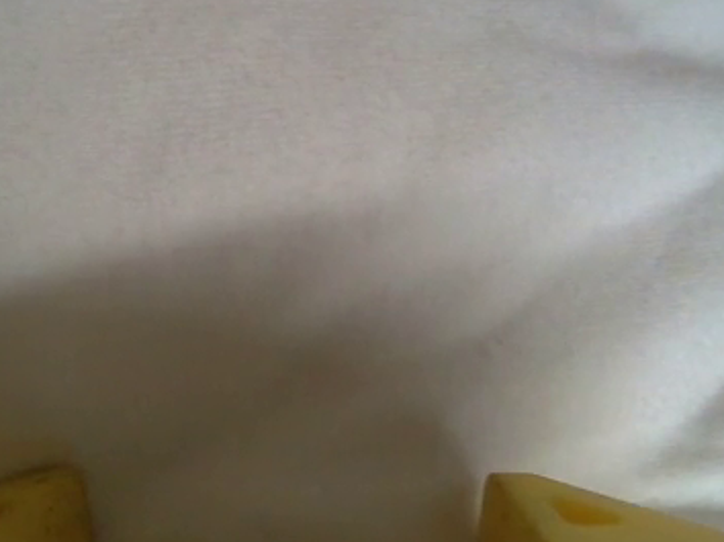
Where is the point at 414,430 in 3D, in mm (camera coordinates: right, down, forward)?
(6, 19, 99)

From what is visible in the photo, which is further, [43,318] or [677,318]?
[677,318]

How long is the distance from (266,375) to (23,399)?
2.7 centimetres

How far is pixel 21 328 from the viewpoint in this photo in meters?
0.082

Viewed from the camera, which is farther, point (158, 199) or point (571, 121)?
point (571, 121)

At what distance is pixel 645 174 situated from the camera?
0.112 meters

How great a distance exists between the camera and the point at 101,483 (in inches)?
3.41

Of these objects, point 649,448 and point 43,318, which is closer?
point 43,318

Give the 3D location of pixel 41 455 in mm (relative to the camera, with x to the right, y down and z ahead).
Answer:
(-34, 20, 85)

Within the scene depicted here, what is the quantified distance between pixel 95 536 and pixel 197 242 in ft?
0.112

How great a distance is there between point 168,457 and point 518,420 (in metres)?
0.043

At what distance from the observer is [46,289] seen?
83mm

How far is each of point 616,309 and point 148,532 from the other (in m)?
0.064

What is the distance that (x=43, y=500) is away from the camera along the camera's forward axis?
0.080 m

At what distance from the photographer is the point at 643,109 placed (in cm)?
11.2

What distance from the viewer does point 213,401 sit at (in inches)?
3.57

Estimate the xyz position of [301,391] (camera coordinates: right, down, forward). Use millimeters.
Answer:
(-7, 14, 95)

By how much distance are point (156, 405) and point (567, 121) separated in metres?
0.064

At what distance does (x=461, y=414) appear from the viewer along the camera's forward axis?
0.333ft

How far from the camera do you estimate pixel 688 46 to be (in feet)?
0.386
